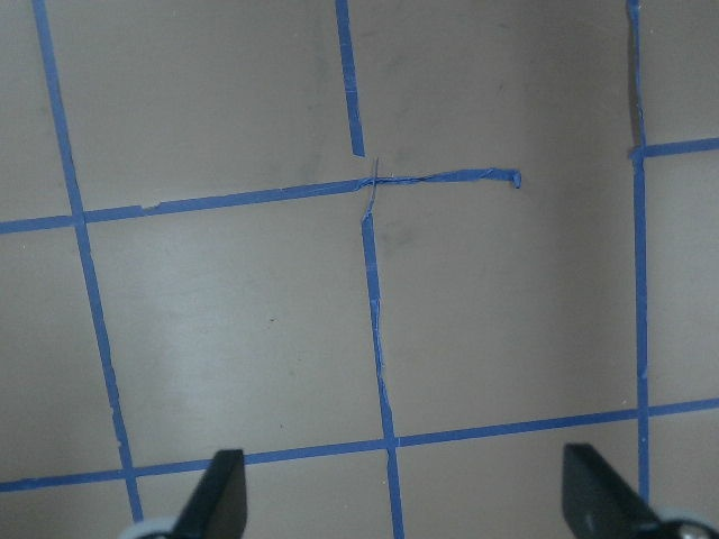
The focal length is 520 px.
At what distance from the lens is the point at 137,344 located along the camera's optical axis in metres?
0.462

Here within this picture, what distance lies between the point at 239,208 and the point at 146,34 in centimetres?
15.6

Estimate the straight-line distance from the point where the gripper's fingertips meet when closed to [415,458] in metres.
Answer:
0.348

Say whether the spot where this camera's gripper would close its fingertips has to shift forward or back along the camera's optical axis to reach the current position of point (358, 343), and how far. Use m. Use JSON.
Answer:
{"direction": "forward", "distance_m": 0.306}

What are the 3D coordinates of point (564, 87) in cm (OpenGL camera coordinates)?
(16.9, 15.4, -43.4)

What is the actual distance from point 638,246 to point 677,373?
0.417 ft

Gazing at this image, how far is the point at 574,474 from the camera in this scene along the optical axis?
0.450 ft

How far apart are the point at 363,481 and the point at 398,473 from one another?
0.110ft

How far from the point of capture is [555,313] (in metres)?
0.466

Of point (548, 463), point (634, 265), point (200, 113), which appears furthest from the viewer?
point (548, 463)

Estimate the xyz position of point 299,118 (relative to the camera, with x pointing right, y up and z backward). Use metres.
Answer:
(-0.051, 0.127, -0.433)

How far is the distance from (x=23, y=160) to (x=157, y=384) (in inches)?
8.73

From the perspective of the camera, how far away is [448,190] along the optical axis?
446mm

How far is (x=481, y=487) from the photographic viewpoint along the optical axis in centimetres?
49.3

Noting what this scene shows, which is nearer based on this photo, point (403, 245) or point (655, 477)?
point (403, 245)

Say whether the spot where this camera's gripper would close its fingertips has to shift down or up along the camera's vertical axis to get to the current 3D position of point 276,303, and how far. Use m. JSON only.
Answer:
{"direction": "up", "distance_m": 0.029}

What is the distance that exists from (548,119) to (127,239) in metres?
0.372

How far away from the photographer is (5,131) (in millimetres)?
430

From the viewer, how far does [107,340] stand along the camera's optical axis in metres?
0.461

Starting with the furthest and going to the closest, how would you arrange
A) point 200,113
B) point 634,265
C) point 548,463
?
1. point 548,463
2. point 634,265
3. point 200,113

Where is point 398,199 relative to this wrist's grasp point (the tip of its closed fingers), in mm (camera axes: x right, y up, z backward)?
(20, 119, -286)

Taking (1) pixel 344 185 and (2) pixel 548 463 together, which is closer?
(1) pixel 344 185

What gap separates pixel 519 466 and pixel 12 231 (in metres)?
0.498

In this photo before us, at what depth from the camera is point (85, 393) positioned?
18.44 inches

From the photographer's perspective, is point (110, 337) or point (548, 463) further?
point (548, 463)

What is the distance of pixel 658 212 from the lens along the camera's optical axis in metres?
0.453

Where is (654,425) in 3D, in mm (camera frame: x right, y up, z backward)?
(274, -144, -486)
